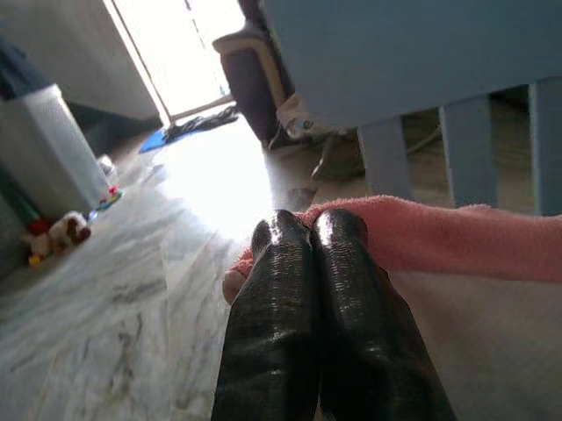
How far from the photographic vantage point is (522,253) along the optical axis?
10.0 cm

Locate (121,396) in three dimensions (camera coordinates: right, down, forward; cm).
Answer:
(-36.7, 41.8, 80.2)

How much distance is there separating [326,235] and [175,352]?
88.1 centimetres

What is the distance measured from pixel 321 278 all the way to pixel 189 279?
1033mm

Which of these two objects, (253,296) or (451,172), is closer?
(253,296)

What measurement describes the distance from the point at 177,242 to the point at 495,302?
121.1 centimetres

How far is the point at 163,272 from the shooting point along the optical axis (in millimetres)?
1110

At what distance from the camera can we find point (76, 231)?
1459 mm

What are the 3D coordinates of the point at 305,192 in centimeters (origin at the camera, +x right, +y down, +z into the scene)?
(7.5, -6.7, 124.1)

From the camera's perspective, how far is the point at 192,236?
122.8 cm

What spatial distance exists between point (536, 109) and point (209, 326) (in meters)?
0.787

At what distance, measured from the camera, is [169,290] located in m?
1.028

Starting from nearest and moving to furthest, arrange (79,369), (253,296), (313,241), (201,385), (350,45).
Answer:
(253,296)
(313,241)
(350,45)
(201,385)
(79,369)

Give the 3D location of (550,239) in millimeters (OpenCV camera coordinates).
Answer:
(77, 8, 101)

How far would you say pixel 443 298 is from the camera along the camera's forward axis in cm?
9.7

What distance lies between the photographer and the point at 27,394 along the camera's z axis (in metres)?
0.880

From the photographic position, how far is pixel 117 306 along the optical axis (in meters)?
1.038

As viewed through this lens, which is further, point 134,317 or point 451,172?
point 134,317

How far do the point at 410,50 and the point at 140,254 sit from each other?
3.690 feet

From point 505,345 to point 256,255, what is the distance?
0.065m

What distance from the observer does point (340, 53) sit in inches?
14.60

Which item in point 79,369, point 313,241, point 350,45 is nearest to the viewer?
point 313,241

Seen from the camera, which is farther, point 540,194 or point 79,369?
point 79,369
